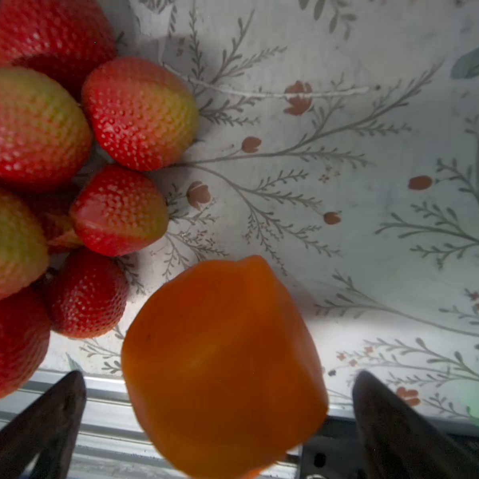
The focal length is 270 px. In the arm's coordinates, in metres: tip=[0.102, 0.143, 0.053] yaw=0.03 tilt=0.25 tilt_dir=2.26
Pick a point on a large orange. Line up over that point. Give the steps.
Large orange: pixel (216, 327)
Where the gripper would land: (225, 389)
Offset right in the image: about -0.002 m
Offset up in the image: about 0.027 m
Image right, in the arm's axes = (cos(yaw), sin(yaw)) = (cos(0.03), sin(0.03)) = (1.000, 0.030)
Image up, in the arm's axes = (-sin(yaw), cos(yaw)) = (-0.030, 1.000)
Move = offset right * image right + offset up * image up = -0.002 * (1.000, 0.030) + 0.027 * (-0.030, 1.000) = (-0.003, 0.027) m
Target = tip + move = (0.102, 0.143) + (-0.003, 0.027) = (0.099, 0.170) m
Length of the move = sqrt((-0.003)^2 + 0.027^2) = 0.027 m
Lined up already (within 0.02 m)? 0.027 >= 0.02, so no
